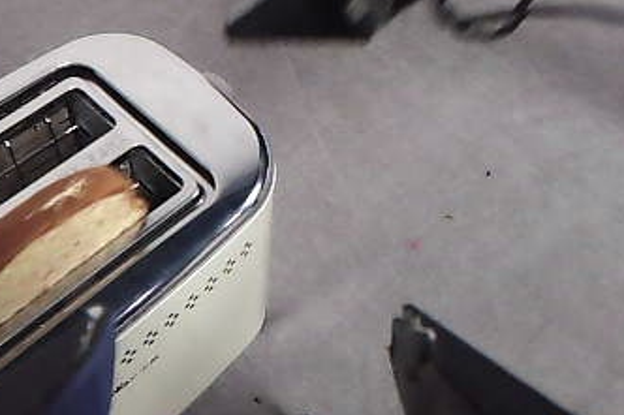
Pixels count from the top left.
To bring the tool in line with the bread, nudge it left.
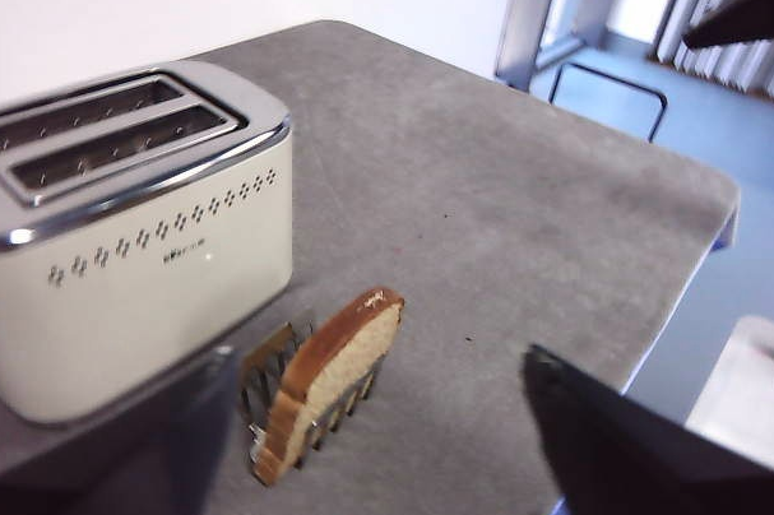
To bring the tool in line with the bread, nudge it left.
